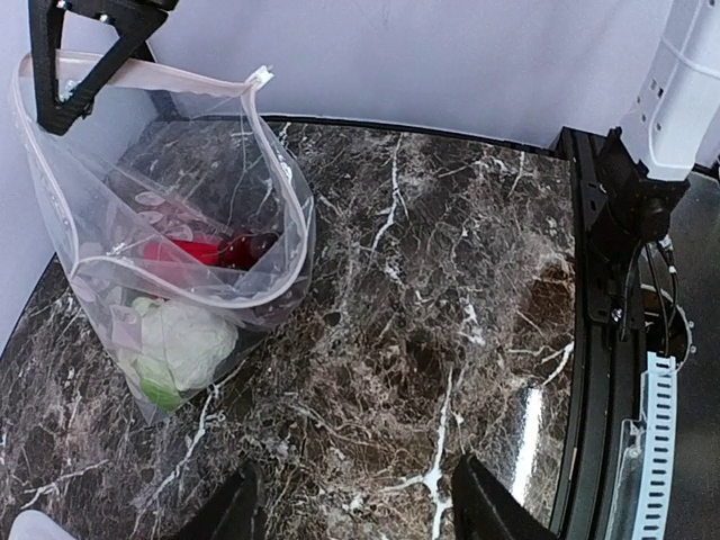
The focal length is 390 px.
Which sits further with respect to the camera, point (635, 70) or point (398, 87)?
point (398, 87)

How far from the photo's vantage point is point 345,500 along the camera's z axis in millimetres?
286

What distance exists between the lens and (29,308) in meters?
0.43

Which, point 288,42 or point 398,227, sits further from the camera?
point 288,42

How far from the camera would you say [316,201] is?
0.46m

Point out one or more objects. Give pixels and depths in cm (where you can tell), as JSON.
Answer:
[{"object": "glossy tabletop", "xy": [527, 444], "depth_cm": 28.9}, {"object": "zip-top bag", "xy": [180, 259]}]

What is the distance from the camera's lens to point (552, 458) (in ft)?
0.91

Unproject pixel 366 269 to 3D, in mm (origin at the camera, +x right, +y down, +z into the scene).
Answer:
(17, -2, 402)

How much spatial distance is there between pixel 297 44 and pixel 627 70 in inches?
18.81

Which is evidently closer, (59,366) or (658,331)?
(658,331)

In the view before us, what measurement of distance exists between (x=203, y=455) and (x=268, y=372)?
4.08 inches

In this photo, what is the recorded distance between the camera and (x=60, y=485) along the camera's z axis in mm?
301

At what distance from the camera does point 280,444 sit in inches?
12.48

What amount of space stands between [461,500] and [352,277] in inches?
13.13

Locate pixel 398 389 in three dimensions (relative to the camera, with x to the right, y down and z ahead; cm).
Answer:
(4.3, 10.5, 33.2)

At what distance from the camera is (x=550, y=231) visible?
0.40 metres

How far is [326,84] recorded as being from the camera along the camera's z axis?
567 mm

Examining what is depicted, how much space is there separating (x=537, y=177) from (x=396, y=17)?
0.28m
